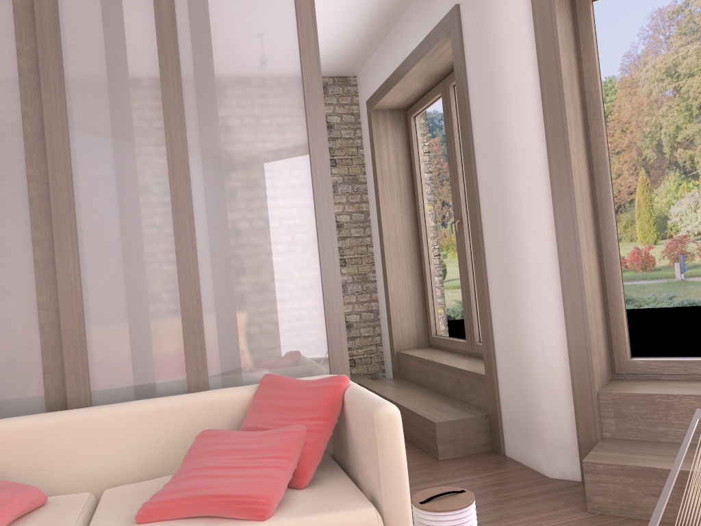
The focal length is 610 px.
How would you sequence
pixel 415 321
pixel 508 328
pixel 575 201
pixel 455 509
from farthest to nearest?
pixel 415 321 > pixel 508 328 > pixel 575 201 > pixel 455 509

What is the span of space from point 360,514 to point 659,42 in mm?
2903

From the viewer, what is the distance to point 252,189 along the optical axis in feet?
9.90

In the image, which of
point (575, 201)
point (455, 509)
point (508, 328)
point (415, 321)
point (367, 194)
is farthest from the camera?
point (367, 194)

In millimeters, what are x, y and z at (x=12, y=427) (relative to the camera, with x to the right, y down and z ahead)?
(-1373, 667, 2468)

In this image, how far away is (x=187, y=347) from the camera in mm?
2890

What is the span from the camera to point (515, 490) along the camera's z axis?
3.21m

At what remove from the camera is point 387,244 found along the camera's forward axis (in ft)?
18.7

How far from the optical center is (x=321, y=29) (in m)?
4.95

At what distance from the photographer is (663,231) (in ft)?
10.8

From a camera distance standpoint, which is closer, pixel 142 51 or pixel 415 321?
pixel 142 51

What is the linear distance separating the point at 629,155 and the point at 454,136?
5.49ft

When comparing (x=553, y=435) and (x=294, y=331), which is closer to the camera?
(x=294, y=331)

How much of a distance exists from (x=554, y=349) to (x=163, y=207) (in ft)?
7.14

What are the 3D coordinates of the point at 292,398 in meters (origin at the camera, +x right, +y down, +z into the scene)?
(-0.24, 0.56, 2.52)

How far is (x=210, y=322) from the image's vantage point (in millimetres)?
2936

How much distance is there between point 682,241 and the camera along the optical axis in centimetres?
326

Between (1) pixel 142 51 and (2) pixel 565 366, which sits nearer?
(1) pixel 142 51

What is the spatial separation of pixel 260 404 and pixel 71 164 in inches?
56.7

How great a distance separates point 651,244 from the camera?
334cm

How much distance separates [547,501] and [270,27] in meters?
2.76

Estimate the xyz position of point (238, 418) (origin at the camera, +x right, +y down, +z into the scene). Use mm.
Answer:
(-497, 688, 2694)

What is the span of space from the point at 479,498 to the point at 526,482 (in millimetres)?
338
